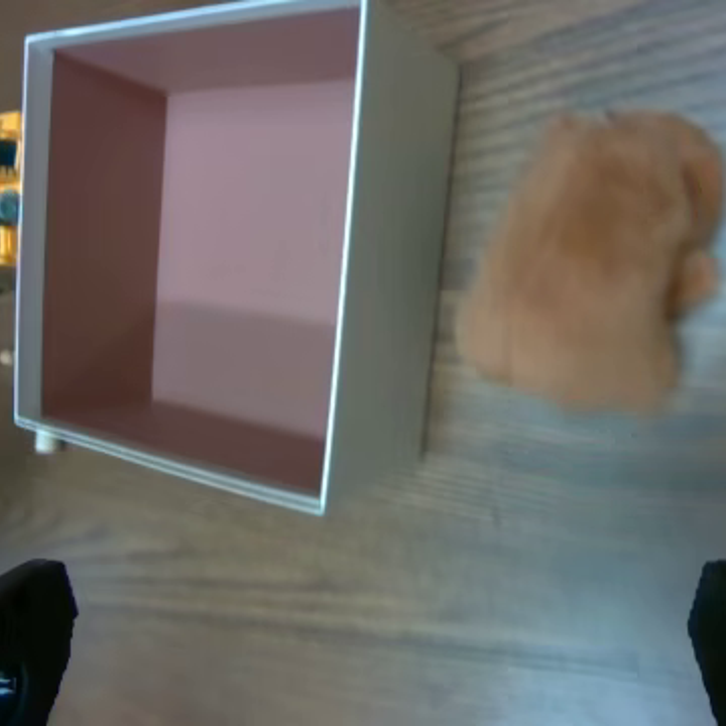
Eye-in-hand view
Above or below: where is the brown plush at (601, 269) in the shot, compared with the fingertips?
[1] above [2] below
[1]

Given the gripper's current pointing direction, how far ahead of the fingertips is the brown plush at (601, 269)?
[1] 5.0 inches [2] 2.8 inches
[1]

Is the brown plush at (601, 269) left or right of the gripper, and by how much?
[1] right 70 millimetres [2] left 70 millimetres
[1]

